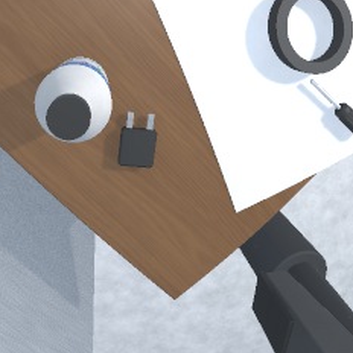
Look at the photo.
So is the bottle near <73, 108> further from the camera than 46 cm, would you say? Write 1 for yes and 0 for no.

0

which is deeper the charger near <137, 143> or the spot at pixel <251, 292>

spot at pixel <251, 292>

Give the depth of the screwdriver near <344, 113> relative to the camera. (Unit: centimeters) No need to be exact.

47

